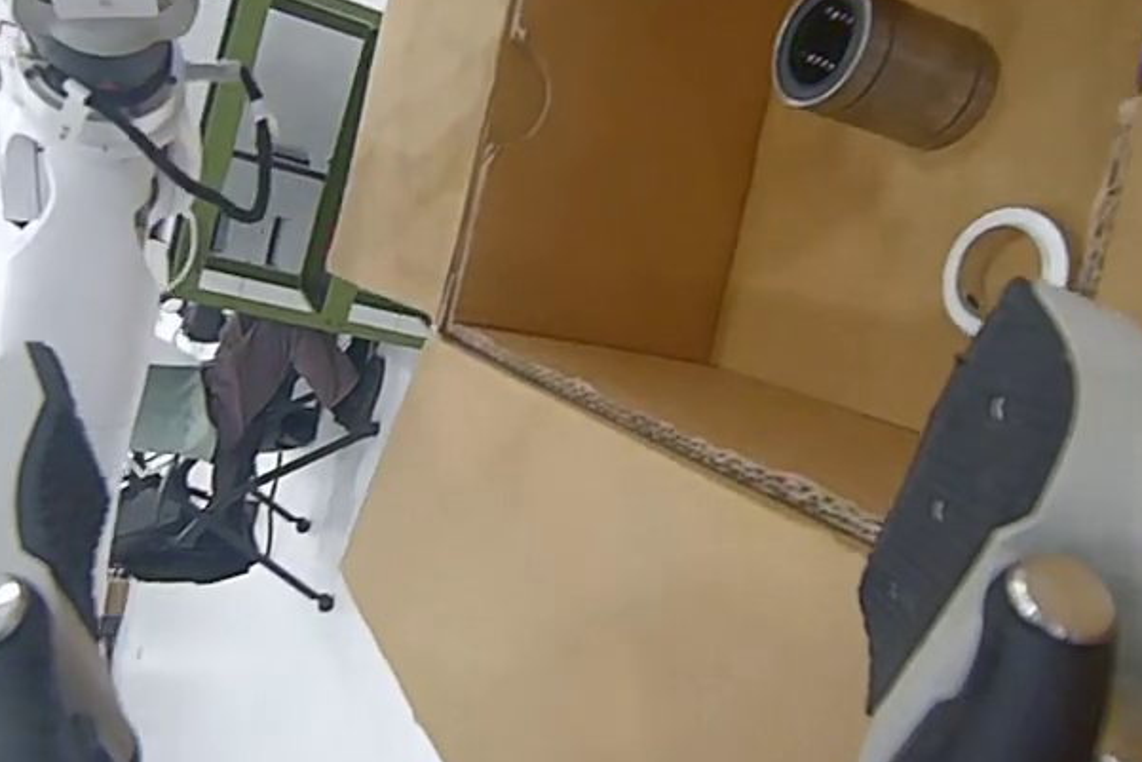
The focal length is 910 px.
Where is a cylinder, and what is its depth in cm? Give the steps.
Location: (863, 57)
Opposite edges: (781, 28), (991, 99)
Span in the image = √((991 − 781)² + (99 − 28)²) = 222 px
Real span ≈ 8.8 cm
Distance = focal length × real span ÷ span in the image = 910 × 8.8 ÷ 222 = 36.1 cm
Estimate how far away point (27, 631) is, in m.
0.078
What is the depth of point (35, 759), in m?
0.068
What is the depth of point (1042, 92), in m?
0.329
